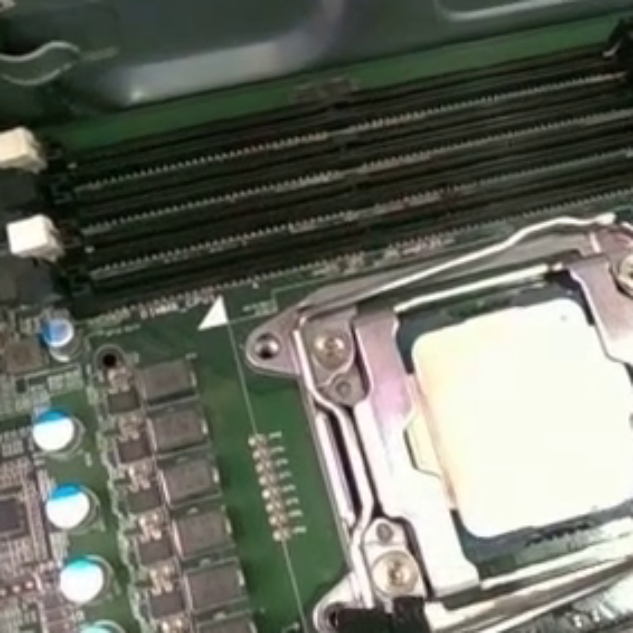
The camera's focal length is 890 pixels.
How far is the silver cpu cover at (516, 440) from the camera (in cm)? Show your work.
Real span ~ 7.5 cm
Opposite edges: (462, 255), (565, 604)
Apparent span = sqrt((565 - 462)**2 + (604 - 255)**2) = 364 px
Depth = focal length * real span / apparent span = 890 * 7.5 / 364 = 18.3 cm
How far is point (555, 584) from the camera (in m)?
0.18
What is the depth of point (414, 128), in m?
0.20
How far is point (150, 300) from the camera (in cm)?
18.9
